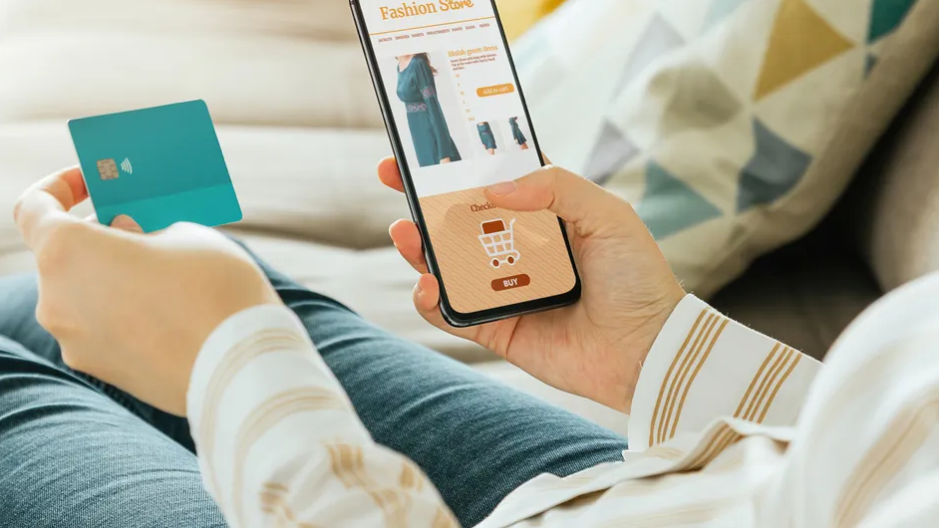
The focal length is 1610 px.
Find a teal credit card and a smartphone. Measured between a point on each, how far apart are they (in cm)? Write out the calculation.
Teal credit card: at (156, 165), depth ~ 67.5 cm
Smartphone: at (464, 140), depth ~ 72.6 cm
Gap across the image ~ 13.0 cm
Depth gap = 72.6 - 67.5 = 5.1 cm
Total distance = sqrt(gap across the image**2 + depth gap**2) = sqrt(13.0**2 + 5.1**2) = 14.0 cm
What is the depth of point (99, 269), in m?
0.582
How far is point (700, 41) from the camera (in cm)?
84.4
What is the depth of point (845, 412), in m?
0.467
